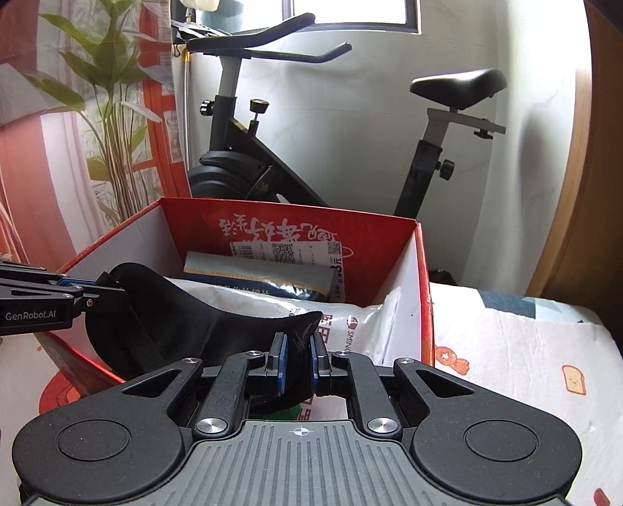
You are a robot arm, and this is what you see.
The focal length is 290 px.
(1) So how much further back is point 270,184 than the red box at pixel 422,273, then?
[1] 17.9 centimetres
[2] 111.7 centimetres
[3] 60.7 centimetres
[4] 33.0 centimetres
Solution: 3
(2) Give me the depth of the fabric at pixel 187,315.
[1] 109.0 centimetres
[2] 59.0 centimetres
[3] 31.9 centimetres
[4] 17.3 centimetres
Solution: 4
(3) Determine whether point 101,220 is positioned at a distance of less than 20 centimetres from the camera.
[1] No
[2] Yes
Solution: 1
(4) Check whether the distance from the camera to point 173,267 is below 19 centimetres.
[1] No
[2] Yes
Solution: 1
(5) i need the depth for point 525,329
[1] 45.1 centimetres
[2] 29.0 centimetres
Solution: 2
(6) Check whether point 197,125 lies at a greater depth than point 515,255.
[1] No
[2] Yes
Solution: 2
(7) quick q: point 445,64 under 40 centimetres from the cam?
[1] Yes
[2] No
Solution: 2
